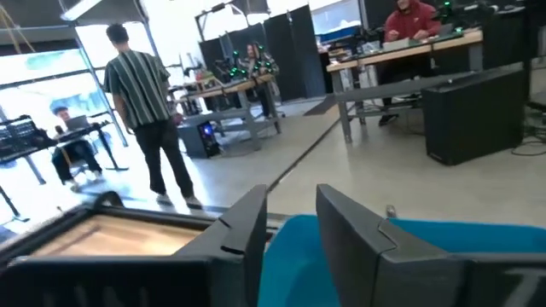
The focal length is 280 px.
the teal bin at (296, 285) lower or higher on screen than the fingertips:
lower
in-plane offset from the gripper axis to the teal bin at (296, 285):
right 2cm / down 21cm
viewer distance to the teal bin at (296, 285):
33cm
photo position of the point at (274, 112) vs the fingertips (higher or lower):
higher
